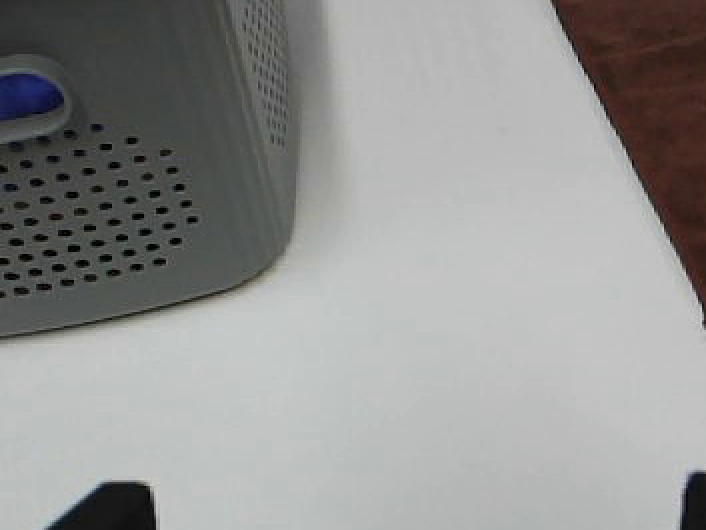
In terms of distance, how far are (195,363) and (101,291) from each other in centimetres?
5.5

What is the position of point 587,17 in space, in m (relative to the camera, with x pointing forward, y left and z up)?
(0.590, -0.141, 0.149)

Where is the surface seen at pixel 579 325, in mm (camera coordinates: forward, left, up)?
(443, -103, -27)

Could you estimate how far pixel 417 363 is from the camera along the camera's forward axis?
0.443 m

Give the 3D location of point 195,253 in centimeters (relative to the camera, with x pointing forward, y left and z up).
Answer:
(46.0, 7.2, 0.5)

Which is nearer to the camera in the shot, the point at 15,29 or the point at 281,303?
the point at 15,29

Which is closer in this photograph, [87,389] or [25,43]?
[25,43]

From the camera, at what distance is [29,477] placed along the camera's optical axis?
17.15 inches

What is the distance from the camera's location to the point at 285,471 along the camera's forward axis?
41.7 cm

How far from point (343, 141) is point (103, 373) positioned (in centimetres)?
18.3

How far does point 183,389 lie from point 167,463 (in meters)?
0.038

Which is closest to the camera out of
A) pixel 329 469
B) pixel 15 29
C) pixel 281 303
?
pixel 15 29

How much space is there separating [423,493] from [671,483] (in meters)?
0.099

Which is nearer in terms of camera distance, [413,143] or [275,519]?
[275,519]

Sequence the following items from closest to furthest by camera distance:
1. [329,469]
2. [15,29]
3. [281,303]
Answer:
[15,29] → [329,469] → [281,303]

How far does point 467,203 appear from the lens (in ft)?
1.655

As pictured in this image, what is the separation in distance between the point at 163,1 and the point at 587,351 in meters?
0.228

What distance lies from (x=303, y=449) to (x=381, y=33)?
294mm

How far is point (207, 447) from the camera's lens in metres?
0.431

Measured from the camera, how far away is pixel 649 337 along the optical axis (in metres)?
0.433

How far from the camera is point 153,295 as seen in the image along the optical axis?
1.555 feet

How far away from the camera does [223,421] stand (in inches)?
17.27

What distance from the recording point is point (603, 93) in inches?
21.33
